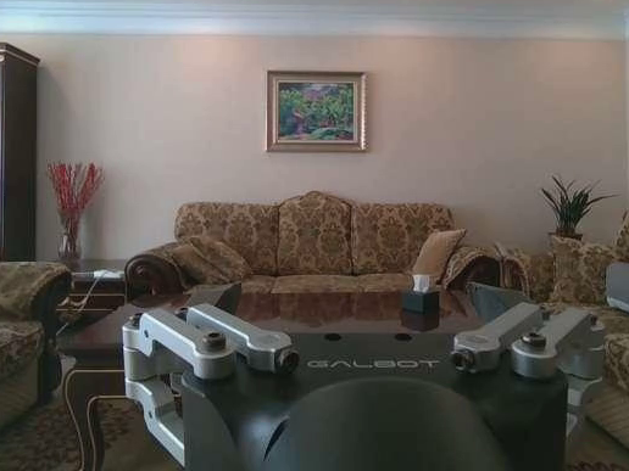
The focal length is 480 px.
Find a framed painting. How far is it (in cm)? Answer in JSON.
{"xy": [316, 110], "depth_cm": 386.9}
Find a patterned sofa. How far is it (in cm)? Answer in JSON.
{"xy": [313, 240], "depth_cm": 352.6}
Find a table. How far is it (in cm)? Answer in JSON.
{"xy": [313, 310], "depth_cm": 215.4}
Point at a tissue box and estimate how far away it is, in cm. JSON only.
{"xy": [422, 298], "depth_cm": 206.4}
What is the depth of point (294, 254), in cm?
349.8
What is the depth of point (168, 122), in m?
3.819
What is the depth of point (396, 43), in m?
3.920
